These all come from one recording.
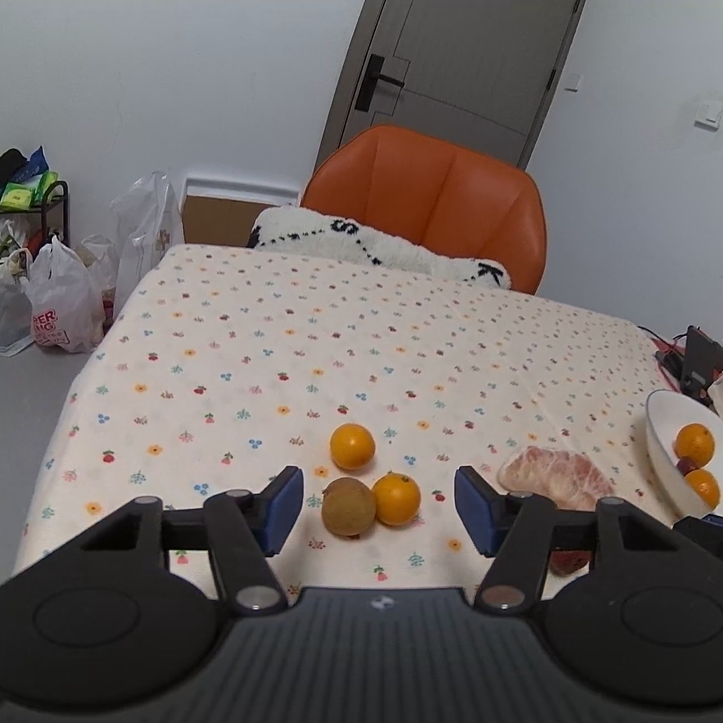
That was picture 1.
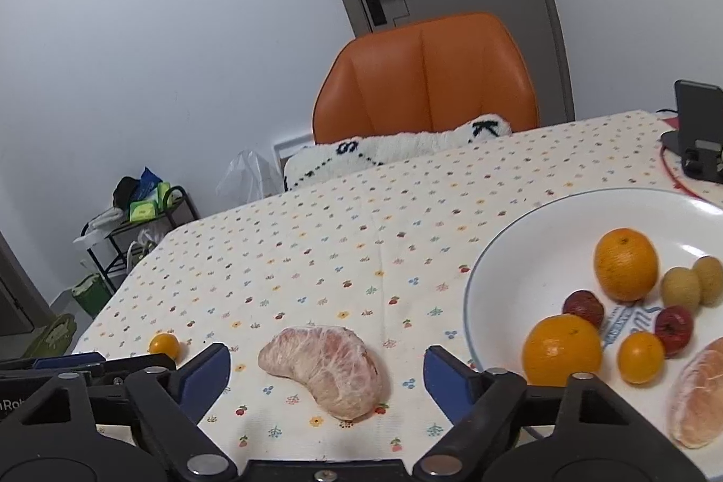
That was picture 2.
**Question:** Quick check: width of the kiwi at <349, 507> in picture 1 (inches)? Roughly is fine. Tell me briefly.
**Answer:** The kiwi at <349, 507> in picture 1: about 1 inch.

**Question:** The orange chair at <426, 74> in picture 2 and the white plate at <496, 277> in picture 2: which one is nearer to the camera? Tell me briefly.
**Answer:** The white plate, I think.

